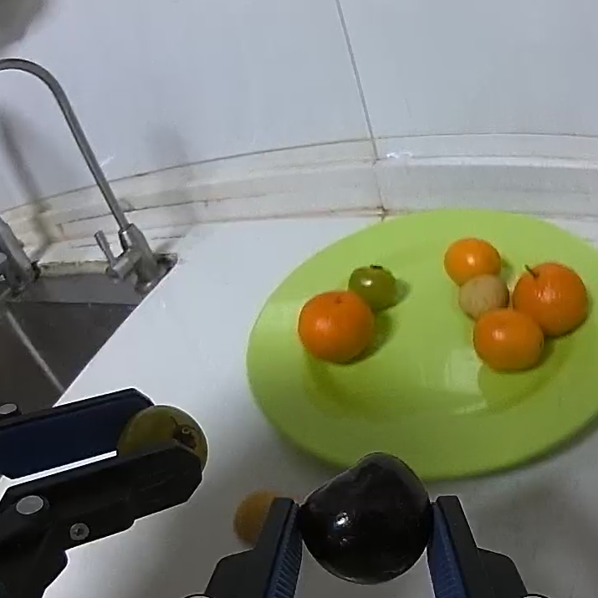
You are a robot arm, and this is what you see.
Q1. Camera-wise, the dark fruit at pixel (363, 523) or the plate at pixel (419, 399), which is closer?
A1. Between the dark fruit at pixel (363, 523) and the plate at pixel (419, 399), the one that comes first in depth is the dark fruit.

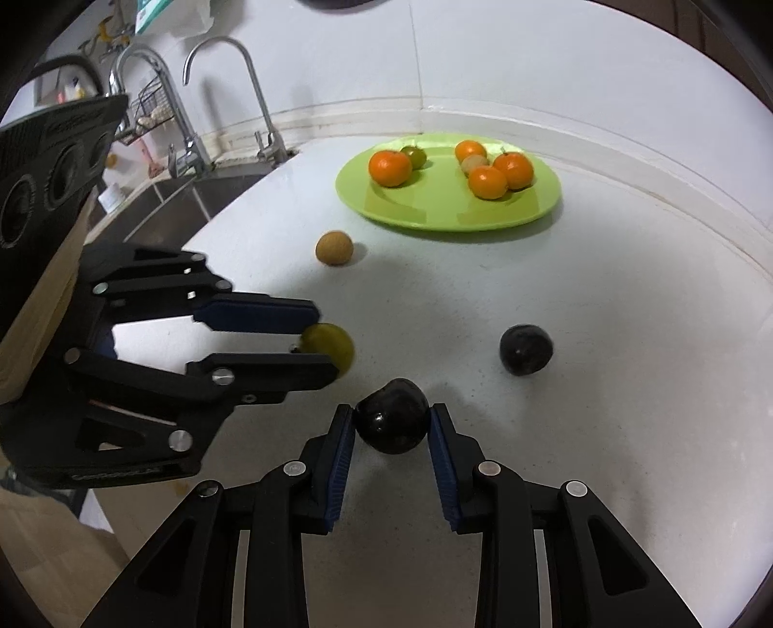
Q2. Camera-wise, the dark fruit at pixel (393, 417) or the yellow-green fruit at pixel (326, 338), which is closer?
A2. Between the dark fruit at pixel (393, 417) and the yellow-green fruit at pixel (326, 338), the one that comes first in depth is the dark fruit.

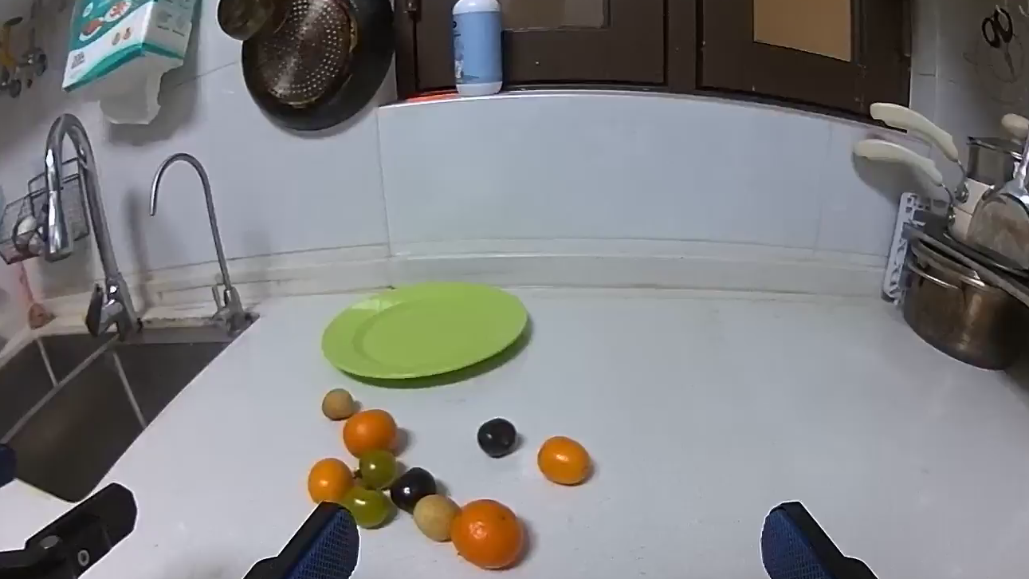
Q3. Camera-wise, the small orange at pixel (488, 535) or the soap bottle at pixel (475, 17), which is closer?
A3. Between the small orange at pixel (488, 535) and the soap bottle at pixel (475, 17), the one that comes first in depth is the small orange.

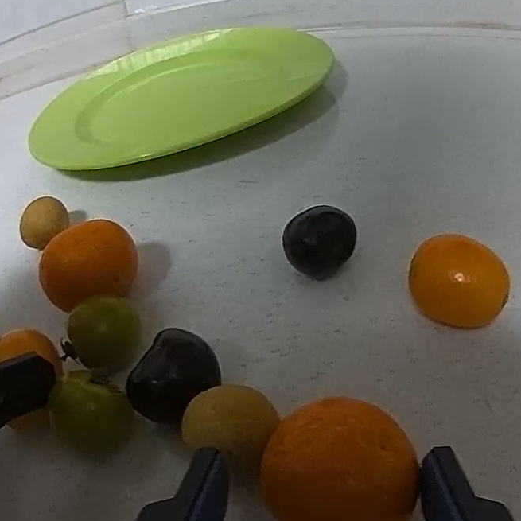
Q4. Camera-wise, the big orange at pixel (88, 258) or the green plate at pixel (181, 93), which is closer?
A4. Between the big orange at pixel (88, 258) and the green plate at pixel (181, 93), the one that comes first in depth is the big orange.

